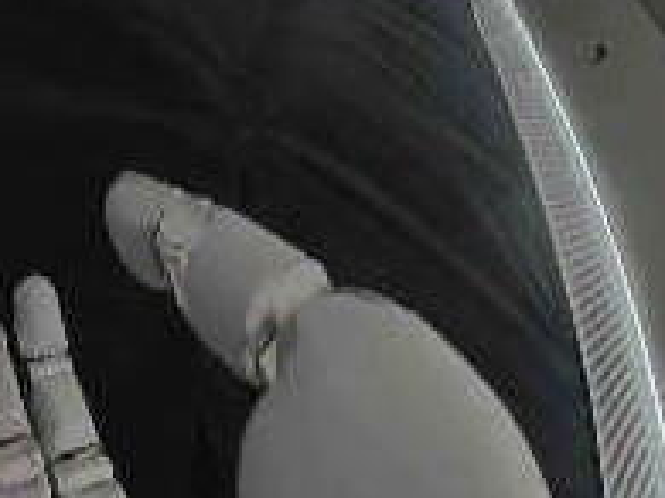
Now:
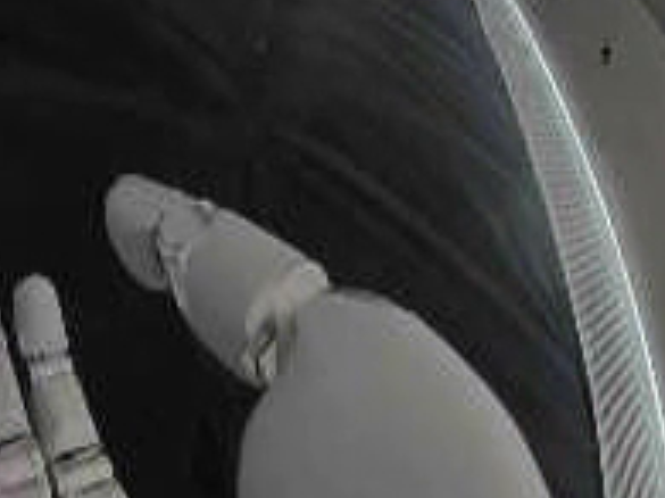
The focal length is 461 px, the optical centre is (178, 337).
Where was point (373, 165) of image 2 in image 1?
[369, 166]
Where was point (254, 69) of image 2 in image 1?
[249, 73]
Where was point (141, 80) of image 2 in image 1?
[137, 85]
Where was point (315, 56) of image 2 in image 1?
[310, 58]
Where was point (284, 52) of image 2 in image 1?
[280, 55]
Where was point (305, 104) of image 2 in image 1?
[300, 106]
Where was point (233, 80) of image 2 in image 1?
[229, 83]
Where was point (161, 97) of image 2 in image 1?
[157, 102]
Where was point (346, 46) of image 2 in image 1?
[341, 47]
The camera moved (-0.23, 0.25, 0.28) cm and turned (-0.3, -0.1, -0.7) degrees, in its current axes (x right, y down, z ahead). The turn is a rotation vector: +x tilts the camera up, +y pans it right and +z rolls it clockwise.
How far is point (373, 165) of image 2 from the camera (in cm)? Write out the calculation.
In image 1: (369, 166)
Lens distortion: too large to triangulate
Depth by eye ≈ 111.9 cm
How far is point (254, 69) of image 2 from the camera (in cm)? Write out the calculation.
In image 1: (249, 73)
Lens distortion: too large to triangulate
Depth by eye ≈ 105.0 cm
